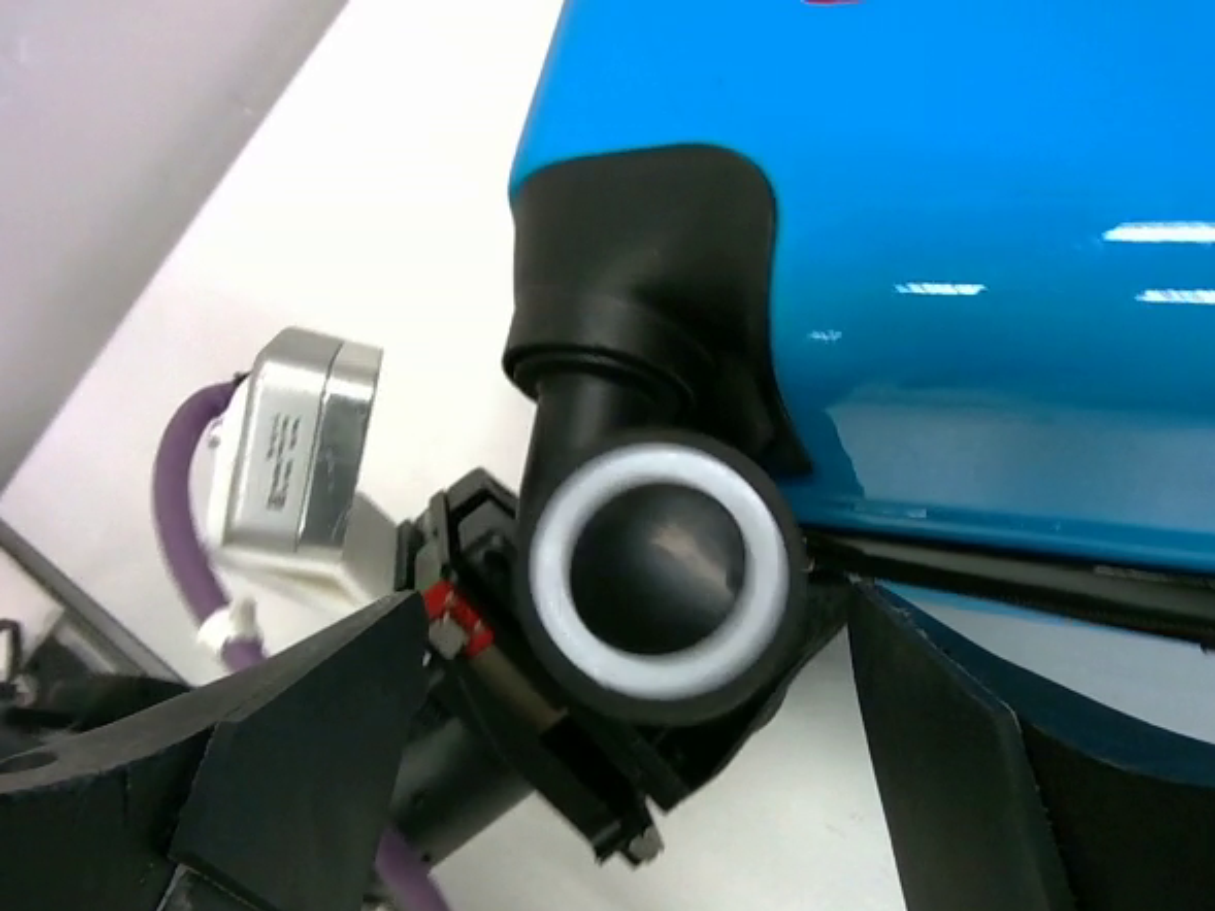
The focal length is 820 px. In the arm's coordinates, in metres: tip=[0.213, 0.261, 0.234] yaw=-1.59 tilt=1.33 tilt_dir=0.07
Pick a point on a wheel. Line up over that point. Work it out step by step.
Wheel: pixel (663, 567)
Where the gripper would land: (831, 755)
Error right in the image ≈ 0.004 m
Error up in the image ≈ 0.008 m
Image right, in the arm's axes = (cos(yaw), sin(yaw)) = (cos(-1.59), sin(-1.59)) = (-0.019, -1.000)
Image up, in the arm's axes = (-sin(yaw), cos(yaw)) = (1.000, -0.019)
Move = error right × image right + error up × image up = 0.004 × (-0.019, -1.000) + 0.008 × (1.000, -0.019) = (0.008, -0.004) m
New position = tip + move = (0.213, 0.261) + (0.008, -0.004) = (0.221, 0.257) m
Length of the move = √(0.008² + (-0.004)²) = 0.009 m
Lined up already (within 0.02 m)? 0.009 < 0.02, so yes
